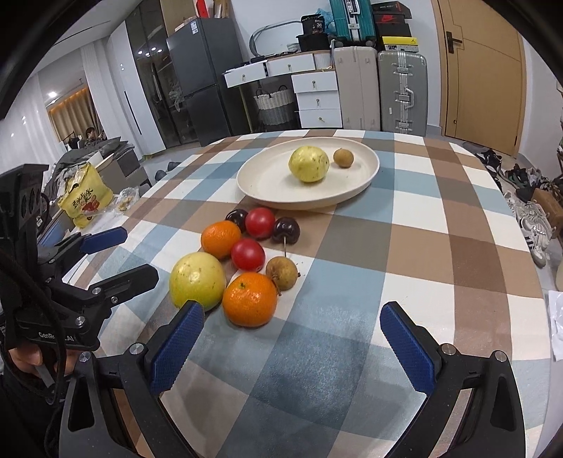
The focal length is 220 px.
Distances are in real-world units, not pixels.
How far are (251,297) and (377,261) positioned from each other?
11.1 cm

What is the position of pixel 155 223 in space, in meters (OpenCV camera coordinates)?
(-0.222, -0.033, 0.299)

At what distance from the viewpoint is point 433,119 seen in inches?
54.84

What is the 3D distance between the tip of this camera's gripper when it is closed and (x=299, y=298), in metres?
0.04

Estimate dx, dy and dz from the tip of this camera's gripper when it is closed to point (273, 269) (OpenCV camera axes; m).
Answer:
(-0.016, -0.017, 0.036)

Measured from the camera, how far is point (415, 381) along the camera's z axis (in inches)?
2.48

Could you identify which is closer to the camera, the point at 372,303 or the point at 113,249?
the point at 372,303

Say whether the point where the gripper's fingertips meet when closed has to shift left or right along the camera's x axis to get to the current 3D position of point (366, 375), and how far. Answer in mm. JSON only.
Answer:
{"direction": "right", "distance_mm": 47}

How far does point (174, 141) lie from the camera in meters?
2.27

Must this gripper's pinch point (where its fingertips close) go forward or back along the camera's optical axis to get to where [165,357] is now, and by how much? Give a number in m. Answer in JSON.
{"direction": "back", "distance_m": 0.062}

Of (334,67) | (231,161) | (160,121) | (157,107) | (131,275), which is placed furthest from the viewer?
(160,121)

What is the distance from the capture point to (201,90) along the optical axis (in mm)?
1539

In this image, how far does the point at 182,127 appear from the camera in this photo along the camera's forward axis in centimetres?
207.0

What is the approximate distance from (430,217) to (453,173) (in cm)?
13.8

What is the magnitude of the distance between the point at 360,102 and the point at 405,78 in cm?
39.3

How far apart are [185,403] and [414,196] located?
1.032ft

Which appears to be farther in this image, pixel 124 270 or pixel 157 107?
pixel 157 107

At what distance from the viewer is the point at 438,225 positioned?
19.3cm

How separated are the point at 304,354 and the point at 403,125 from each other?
1.59 meters

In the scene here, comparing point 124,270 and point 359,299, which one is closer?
point 359,299

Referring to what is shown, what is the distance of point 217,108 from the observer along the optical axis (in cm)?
164.9

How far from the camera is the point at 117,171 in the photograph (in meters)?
0.94

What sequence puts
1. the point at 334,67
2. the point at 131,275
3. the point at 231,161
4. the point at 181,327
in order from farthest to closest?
1. the point at 334,67
2. the point at 231,161
3. the point at 131,275
4. the point at 181,327

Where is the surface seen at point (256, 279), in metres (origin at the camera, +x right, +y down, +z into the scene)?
(-0.026, 0.025, 0.151)

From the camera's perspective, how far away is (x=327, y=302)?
0.533ft

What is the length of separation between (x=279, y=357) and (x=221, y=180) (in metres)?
0.30

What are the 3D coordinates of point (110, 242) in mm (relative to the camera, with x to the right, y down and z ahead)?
(-196, -2, 171)
